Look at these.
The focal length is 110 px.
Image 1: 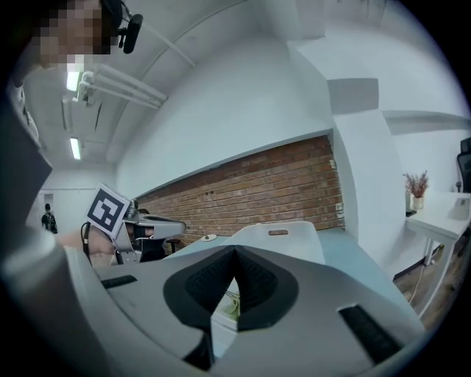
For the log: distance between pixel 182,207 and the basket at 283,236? Around 122.9 cm.
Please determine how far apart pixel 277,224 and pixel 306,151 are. Around 62.3 cm.
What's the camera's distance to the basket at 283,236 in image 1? Around 37.2 cm.
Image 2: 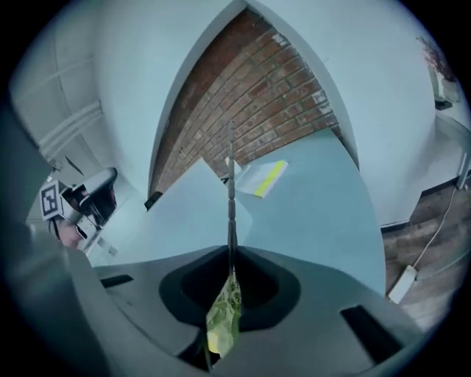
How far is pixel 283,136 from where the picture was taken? Around 54.2 cm.
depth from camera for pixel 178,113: Around 68.2 cm.
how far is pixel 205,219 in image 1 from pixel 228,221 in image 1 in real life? Around 28.4 cm.
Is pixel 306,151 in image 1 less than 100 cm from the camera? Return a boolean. True
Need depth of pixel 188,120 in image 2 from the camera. Around 70.3 cm.
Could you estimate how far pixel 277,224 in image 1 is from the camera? Around 38.7 cm.
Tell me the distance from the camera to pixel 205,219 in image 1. Around 111.1 cm.
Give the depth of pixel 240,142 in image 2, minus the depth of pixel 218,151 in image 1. -19.6 cm.
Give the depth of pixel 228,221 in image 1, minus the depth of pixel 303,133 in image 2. 50.3 cm.
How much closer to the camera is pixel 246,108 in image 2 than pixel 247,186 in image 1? 39.5 cm.
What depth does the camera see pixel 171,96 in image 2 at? Around 50.2 cm.
